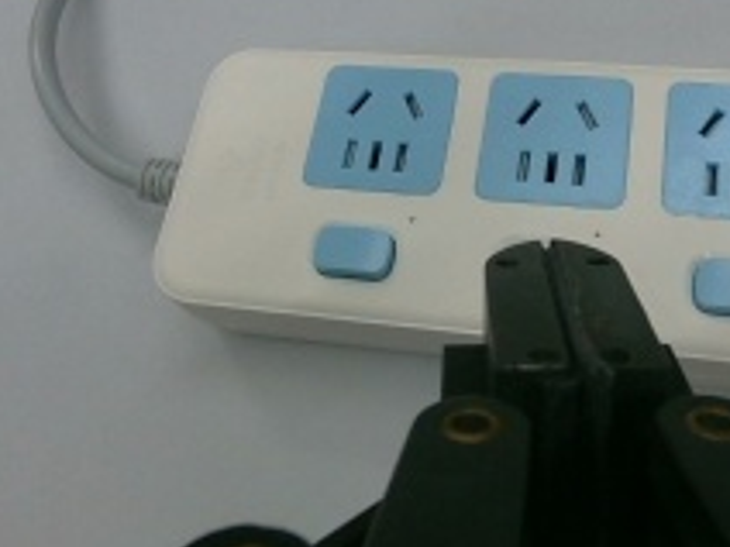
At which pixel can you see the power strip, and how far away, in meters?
[532, 184], 0.166 meters

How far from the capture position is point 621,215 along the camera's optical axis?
158 millimetres

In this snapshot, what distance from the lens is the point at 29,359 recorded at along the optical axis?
22.2 cm

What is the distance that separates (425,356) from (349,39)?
0.340 ft

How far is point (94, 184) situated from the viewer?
237mm

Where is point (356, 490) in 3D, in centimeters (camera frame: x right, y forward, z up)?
(-0.1, 18.5, -5.2)

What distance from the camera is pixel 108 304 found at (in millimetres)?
221

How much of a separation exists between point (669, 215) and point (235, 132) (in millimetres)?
107

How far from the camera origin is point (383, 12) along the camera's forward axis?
0.23 metres

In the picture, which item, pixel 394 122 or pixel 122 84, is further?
pixel 122 84

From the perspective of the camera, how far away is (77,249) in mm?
230

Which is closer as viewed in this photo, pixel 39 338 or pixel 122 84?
pixel 39 338

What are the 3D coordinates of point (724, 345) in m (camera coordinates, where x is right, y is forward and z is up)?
(0.074, 0.144, -0.015)

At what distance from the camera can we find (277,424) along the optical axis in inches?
7.72

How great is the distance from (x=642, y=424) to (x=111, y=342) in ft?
0.56

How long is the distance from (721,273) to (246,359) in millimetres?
121

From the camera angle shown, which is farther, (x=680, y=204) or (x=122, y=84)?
(x=122, y=84)

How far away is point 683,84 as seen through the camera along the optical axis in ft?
0.54
